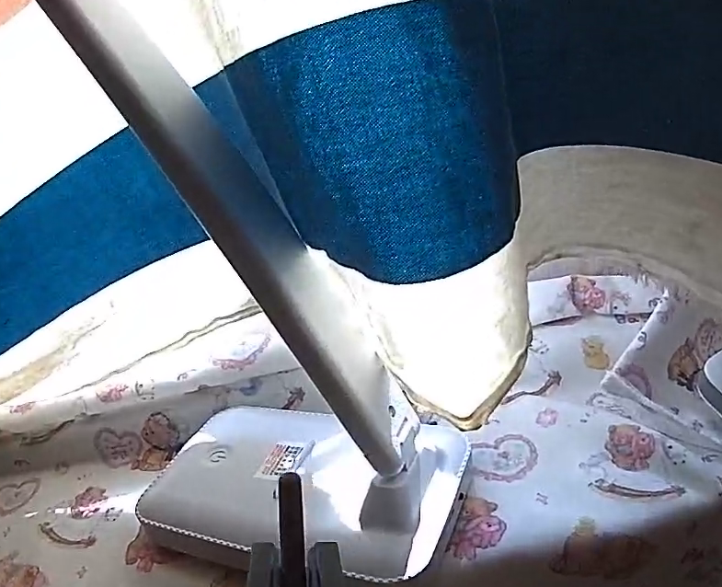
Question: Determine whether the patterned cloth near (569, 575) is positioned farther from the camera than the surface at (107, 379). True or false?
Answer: false

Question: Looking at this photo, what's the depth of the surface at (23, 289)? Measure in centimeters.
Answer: approximately 25.4 cm

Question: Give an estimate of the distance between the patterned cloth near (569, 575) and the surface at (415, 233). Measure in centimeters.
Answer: approximately 15.1 cm

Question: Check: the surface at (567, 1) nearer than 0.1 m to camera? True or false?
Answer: false

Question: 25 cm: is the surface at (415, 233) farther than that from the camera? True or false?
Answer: false

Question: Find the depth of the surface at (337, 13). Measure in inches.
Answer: approximately 4.6 in

